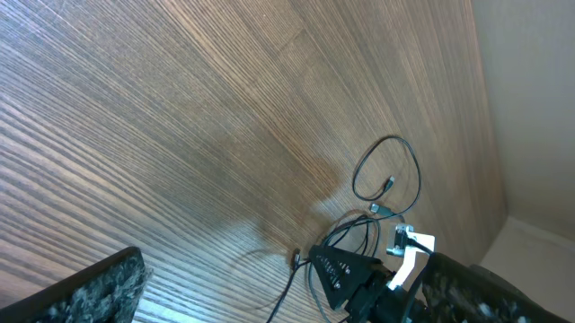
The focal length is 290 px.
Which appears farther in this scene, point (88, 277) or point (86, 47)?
point (86, 47)

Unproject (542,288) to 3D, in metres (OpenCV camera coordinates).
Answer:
(0.690, 0.343, 0.783)

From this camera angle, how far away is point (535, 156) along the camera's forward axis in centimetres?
64.1

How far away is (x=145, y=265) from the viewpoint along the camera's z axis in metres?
0.285

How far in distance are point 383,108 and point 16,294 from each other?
1.431 ft

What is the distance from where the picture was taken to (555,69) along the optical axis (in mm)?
464

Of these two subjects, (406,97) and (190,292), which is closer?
(190,292)

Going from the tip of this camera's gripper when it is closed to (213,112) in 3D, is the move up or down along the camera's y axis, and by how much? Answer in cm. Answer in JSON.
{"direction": "up", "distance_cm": 8.1}

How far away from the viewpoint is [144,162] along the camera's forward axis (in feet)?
0.838

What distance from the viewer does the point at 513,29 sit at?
0.457m

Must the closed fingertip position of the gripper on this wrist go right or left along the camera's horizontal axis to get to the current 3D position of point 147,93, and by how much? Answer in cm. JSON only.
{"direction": "left", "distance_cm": 11.5}

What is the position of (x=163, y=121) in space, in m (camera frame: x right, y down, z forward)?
(-0.109, -0.036, 0.254)

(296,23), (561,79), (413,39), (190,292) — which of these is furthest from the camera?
(561,79)

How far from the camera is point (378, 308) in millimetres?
323

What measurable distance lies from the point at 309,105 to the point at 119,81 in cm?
19.2

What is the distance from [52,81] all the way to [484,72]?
0.650 metres

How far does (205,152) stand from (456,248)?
725 millimetres

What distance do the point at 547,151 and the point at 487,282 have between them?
2.409ft

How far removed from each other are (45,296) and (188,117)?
218mm

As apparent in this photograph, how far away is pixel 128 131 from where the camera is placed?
0.791 ft

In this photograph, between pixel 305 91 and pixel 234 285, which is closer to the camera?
pixel 305 91

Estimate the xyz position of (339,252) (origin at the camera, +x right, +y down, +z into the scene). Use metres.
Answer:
(0.063, 0.112, 0.361)

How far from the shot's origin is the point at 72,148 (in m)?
0.222

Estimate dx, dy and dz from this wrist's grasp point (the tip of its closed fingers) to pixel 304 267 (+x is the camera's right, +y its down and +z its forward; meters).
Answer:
(0.024, 0.119, 0.327)

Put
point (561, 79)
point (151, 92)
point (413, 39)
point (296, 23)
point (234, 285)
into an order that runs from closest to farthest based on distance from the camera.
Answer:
point (151, 92), point (296, 23), point (234, 285), point (413, 39), point (561, 79)

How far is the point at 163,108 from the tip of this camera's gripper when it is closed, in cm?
20.5

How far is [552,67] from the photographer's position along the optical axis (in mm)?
466
